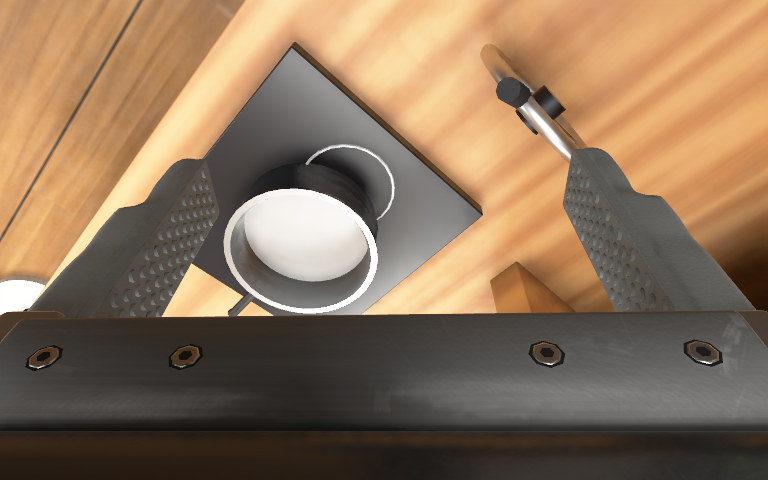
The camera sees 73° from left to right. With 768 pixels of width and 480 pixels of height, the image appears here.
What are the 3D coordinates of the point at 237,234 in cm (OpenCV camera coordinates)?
(-13.9, -0.5, 49.0)

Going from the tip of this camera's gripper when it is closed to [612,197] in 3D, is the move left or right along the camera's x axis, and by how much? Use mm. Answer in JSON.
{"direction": "right", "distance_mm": 56}

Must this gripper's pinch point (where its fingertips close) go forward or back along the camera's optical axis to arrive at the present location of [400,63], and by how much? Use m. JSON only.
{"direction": "forward", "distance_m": 0.289}

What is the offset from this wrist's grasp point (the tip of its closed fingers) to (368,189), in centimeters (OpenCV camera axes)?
(-1.6, -3.1, 34.0)

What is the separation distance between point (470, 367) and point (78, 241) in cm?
61.3

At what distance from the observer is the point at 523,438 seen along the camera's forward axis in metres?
0.060

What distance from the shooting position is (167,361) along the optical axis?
0.073m

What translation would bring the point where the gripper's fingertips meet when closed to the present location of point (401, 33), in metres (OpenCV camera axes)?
(0.014, -0.156, 0.274)

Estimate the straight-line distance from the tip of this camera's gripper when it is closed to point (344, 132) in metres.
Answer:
0.320

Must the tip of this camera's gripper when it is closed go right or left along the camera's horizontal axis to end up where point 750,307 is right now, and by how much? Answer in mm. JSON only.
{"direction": "right", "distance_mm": 66}

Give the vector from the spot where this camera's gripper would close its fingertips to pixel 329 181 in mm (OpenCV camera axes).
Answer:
(-51, -36, 313)

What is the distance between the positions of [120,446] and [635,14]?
481mm

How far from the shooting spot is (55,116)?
1.299 m

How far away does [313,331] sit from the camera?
3.00 inches

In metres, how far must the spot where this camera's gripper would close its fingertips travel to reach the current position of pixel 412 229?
0.366

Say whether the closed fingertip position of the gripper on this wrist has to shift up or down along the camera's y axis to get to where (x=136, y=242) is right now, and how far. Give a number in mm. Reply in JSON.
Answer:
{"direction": "down", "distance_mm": 19}

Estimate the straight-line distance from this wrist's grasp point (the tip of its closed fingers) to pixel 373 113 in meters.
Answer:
0.322

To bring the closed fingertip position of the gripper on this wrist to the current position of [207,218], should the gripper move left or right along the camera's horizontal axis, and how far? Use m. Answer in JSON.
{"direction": "left", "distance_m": 0.056}

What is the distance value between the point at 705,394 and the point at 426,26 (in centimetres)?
41.9

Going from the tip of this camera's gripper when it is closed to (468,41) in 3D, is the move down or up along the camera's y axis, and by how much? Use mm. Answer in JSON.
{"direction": "up", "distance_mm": 150}
